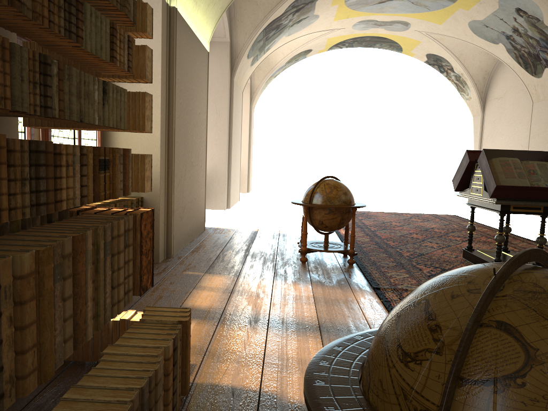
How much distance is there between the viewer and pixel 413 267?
25.2 ft

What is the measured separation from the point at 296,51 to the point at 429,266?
1623cm

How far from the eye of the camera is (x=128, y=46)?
2.89 meters

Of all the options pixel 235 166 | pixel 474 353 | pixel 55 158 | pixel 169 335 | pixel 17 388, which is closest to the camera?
pixel 474 353

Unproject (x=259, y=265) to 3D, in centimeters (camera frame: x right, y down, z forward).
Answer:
(-23, 80, 755)

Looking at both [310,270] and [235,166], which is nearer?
[310,270]

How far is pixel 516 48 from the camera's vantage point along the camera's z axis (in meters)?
17.1

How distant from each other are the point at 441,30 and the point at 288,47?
254 inches

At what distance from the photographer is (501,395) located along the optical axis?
43.6 inches

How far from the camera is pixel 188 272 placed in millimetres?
6885

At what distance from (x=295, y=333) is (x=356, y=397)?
10.8 feet

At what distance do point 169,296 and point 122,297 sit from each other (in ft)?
9.23

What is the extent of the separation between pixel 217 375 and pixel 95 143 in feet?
15.1

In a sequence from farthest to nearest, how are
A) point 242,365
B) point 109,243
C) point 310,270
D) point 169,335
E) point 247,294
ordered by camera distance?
point 310,270
point 247,294
point 242,365
point 169,335
point 109,243

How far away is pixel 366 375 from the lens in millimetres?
1469

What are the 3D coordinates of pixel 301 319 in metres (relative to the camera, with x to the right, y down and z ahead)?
(0.29, 1.11, 5.07)

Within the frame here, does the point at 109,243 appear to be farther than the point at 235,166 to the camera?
No

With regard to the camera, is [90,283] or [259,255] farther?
[259,255]

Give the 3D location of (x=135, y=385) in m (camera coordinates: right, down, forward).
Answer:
(-0.67, 0.83, 2.30)

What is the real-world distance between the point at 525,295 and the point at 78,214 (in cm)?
279

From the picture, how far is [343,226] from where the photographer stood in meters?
7.98

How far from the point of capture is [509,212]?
284 inches

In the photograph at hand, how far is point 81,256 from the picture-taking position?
2355 millimetres
